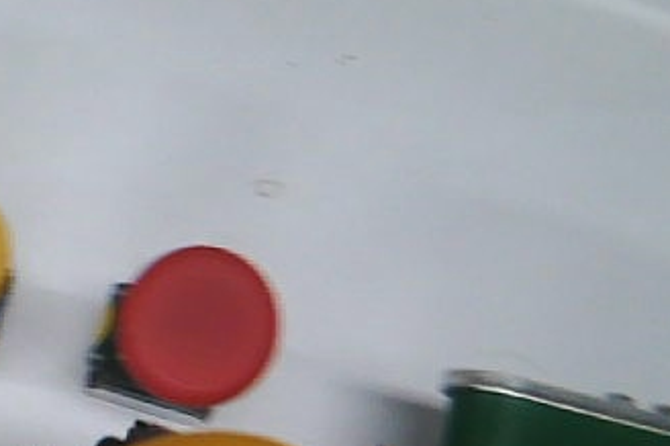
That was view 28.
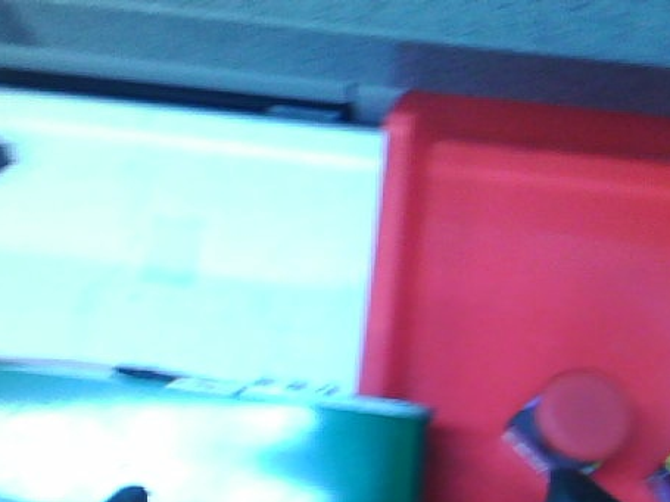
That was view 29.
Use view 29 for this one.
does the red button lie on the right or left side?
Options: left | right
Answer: right
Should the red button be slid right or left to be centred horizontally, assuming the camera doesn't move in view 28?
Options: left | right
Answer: right
